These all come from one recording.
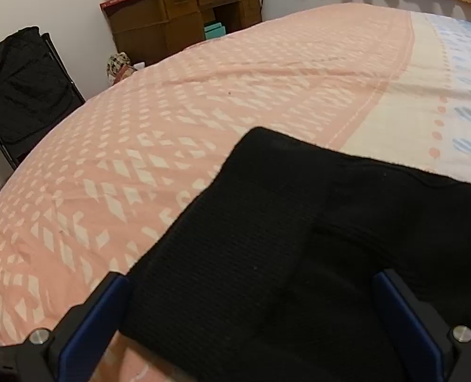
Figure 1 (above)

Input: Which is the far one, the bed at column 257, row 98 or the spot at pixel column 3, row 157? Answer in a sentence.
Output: The spot at pixel column 3, row 157 sits farther back.
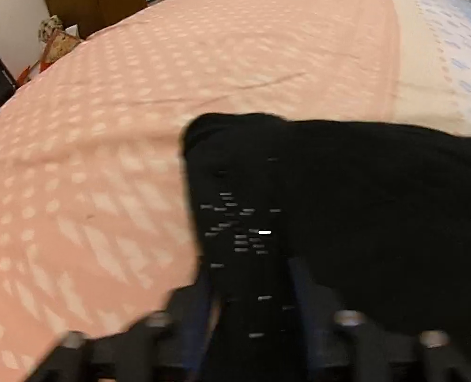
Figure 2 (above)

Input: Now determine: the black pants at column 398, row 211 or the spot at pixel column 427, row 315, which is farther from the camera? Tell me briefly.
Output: the black pants at column 398, row 211
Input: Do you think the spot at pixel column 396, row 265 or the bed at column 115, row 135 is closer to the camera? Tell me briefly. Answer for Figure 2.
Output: Looks like the spot at pixel column 396, row 265.
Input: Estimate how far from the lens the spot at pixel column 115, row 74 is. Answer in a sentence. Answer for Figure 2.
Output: Its depth is about 24.1 centimetres.
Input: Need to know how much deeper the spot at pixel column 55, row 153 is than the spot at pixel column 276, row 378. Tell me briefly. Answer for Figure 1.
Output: 17.4 centimetres more distance.
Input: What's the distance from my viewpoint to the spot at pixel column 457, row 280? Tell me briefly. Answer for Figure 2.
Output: 10.3 centimetres.
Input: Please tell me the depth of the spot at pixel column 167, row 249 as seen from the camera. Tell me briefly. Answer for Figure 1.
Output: Roughly 11.6 centimetres from the viewpoint.
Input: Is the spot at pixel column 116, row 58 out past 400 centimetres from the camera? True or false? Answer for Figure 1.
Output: False.
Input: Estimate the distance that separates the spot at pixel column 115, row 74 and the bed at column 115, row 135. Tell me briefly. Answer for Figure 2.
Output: Roughly 9.3 centimetres in a straight line.
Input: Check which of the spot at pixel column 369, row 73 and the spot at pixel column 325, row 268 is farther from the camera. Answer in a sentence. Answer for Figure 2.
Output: The spot at pixel column 369, row 73 is farther.
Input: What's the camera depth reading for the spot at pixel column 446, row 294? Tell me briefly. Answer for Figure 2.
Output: Maybe 10.0 centimetres.
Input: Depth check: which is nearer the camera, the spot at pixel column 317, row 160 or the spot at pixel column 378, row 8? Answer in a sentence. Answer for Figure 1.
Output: It looks like the spot at pixel column 317, row 160 is nearer.
